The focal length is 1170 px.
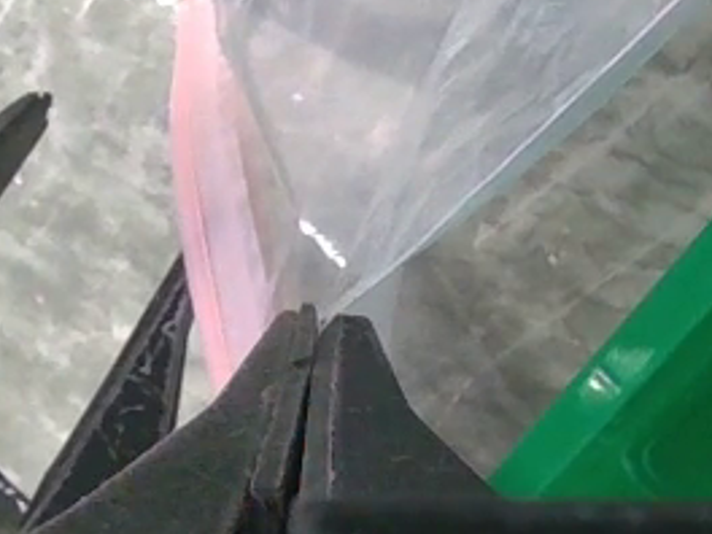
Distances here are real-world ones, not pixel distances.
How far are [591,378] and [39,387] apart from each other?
26.2 centimetres

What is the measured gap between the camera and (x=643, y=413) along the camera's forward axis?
0.909 ft

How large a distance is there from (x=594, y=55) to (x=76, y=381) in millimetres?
235

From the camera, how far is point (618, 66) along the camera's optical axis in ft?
0.94

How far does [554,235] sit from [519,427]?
0.06m

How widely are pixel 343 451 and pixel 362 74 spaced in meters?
0.24

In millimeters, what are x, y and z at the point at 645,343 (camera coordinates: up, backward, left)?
(-15, -239, -59)

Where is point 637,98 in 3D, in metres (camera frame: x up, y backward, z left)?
(0.043, -0.293, -0.071)

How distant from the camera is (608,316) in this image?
1.020ft

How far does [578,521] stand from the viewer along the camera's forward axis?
0.114 ft

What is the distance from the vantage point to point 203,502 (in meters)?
0.09

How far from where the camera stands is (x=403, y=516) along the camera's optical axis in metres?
0.04

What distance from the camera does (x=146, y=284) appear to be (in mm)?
403

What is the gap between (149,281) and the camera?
40.2 cm

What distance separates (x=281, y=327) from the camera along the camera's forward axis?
5.33 inches

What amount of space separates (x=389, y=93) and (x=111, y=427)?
0.459 ft

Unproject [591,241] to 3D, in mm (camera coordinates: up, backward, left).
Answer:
(7, -309, -62)
